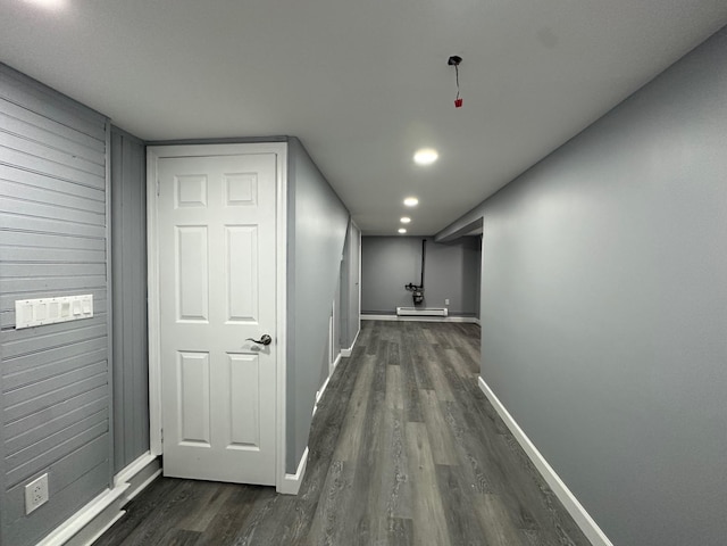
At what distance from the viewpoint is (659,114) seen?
1.26 m

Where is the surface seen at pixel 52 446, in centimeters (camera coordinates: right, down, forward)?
(-148, 83, 142)

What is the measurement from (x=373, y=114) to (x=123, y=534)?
8.65 feet

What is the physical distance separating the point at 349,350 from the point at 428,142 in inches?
149

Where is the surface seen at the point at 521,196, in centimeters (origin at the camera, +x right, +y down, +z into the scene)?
(139, -67, 262)

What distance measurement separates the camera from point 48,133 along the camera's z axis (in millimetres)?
1388

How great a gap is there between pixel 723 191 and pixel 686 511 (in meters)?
1.18

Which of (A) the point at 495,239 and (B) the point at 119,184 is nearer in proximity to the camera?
(B) the point at 119,184

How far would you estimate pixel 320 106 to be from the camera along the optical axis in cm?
151

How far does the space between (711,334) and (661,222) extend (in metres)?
0.49

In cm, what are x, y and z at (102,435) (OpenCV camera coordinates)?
(-147, 91, 167)

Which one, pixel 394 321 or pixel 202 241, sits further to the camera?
pixel 394 321

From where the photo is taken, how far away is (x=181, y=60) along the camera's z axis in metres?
1.17

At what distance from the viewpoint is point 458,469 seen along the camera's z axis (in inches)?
86.7

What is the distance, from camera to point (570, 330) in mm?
1889

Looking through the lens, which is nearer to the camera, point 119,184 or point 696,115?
point 696,115

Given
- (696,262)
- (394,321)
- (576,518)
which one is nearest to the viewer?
(696,262)

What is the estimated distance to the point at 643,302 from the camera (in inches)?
53.3

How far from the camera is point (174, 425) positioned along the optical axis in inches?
79.8

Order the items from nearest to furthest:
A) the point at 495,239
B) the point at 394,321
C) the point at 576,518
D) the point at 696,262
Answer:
the point at 696,262
the point at 576,518
the point at 495,239
the point at 394,321

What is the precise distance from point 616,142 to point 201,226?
95.7 inches

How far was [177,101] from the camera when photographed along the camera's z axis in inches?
58.5

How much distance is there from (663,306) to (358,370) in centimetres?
359
